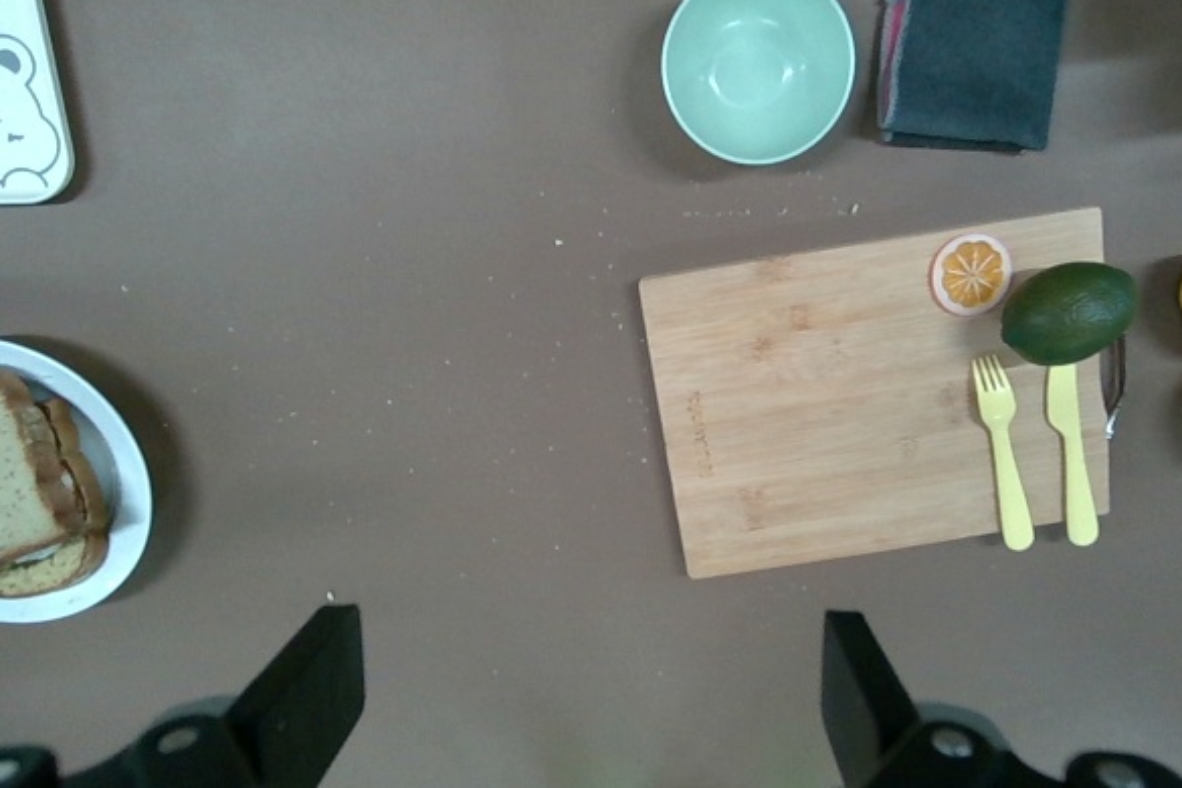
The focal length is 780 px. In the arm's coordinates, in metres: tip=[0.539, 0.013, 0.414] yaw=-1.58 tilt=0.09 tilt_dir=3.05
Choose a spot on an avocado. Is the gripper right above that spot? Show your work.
Avocado: at (1071, 310)
Where the gripper would land: (635, 309)
Error right in the picture: about 0.280 m
Error up in the picture: about 0.009 m
Picture right, in the arm's axes = (cos(yaw), sin(yaw)) = (cos(-1.58), sin(-1.58)) = (-0.009, -1.000)
Picture up, in the arm's axes = (-sin(yaw), cos(yaw)) = (1.000, -0.009)
Move = error right * picture right + error up * picture up = 0.280 * (-0.009, -1.000) + 0.009 * (1.000, -0.009) = (0.006, -0.280) m
Goal = tip + move = (0.539, 0.013) + (0.006, -0.280) = (0.545, -0.267) m
Distance to move = sqrt(0.006^2 + (-0.280)^2) = 0.280 m
Lined up (within 0.02 m)? 0.280 >= 0.02, so no
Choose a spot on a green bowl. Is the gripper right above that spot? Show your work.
Green bowl: at (756, 63)
Where the gripper would land: (635, 309)
Error right in the picture: about 0.083 m
Error up in the picture: about 0.168 m
Picture right, in the arm's axes = (cos(yaw), sin(yaw)) = (cos(-1.58), sin(-1.58)) = (-0.009, -1.000)
Picture up, in the arm's axes = (-sin(yaw), cos(yaw)) = (1.000, -0.009)
Move = error right * picture right + error up * picture up = 0.083 * (-0.009, -1.000) + 0.168 * (1.000, -0.009) = (0.167, -0.085) m
Goal = tip + move = (0.539, 0.013) + (0.167, -0.085) = (0.706, -0.072) m
Distance to move = sqrt(0.167^2 + (-0.085)^2) = 0.187 m
Lined up (within 0.02 m)? 0.187 >= 0.02, so no
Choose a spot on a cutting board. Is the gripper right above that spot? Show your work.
Cutting board: at (829, 437)
Where the gripper would land: (635, 309)
Error right in the picture: about 0.142 m
Error up in the picture: about -0.096 m
Picture right, in the arm's axes = (cos(yaw), sin(yaw)) = (cos(-1.58), sin(-1.58)) = (-0.009, -1.000)
Picture up, in the arm's axes = (-sin(yaw), cos(yaw)) = (1.000, -0.009)
Move = error right * picture right + error up * picture up = 0.142 * (-0.009, -1.000) + (-0.096) * (1.000, -0.009) = (-0.097, -0.141) m
Goal = tip + move = (0.539, 0.013) + (-0.097, -0.141) = (0.442, -0.128) m
Distance to move = sqrt((-0.097)^2 + (-0.141)^2) = 0.171 m
Lined up (within 0.02 m)? 0.171 >= 0.02, so no
